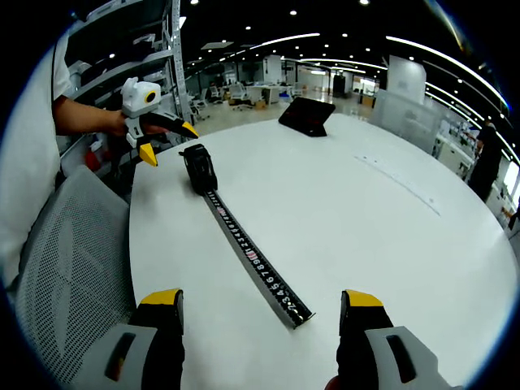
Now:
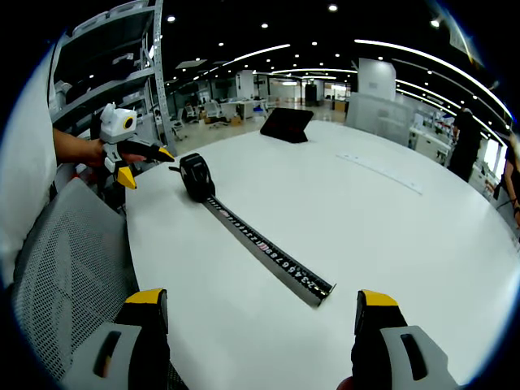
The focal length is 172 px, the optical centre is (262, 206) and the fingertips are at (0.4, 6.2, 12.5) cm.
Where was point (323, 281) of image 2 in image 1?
[303, 306]
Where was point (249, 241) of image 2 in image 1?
[239, 248]
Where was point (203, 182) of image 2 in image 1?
[205, 175]
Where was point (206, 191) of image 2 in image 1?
[208, 184]
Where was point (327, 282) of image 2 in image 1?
[307, 307]
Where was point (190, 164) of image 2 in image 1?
[192, 156]
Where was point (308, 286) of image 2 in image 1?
[287, 308]
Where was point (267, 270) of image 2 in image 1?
[252, 282]
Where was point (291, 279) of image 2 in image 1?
[271, 297]
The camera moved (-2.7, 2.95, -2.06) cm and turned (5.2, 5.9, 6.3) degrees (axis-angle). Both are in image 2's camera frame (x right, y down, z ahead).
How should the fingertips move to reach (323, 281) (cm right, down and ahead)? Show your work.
Match in image 1: (303, 306)
Lens distortion: too large to triangulate
Depth by eye: about 17.0 cm
Right of the camera: about 6.7 cm
Down from the camera: about 8.4 cm
Offset = (right, down, depth) - fingertips = (6.7, 8.4, 17.0) - (0.4, 6.2, 12.5) = (6.3, 2.2, 4.5) cm
Is that point where the fingertips would close? no
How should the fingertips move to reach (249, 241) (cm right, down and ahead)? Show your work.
Match in image 1: (239, 248)
Lens distortion: small
With the camera's turn undone = (239, 248) rotated by (-5.2, -5.9, -6.3) degrees = (226, 269)
Parallax in y = 269 - 241 = 28 px
Pixels from centre = 269 - 206 = 63 px
Depth = (focal length * move down - pixels from centre * move ahead) / parallax = (172 * 2.95 - 63 * (-2.06)) / 28 = (507.4 - (-129.78)) / 28 = 637.18 / 28 = 22.8 cm
Right of the camera = (x - centre x) * depth / focal length = (249 - 262) * 22.8 / 172 = -1.7 cm
Down from the camera = (y - centre y) * depth / focal length = (241 - 206) * 22.8 / 172 = 4.6 cm
Offset = (right, down, depth) - fingertips = (-1.7, 4.6, 22.8) - (0.4, 6.2, 12.5) = (-2.1, -1.6, 10.3) cm
Is that point where the fingertips would close? no
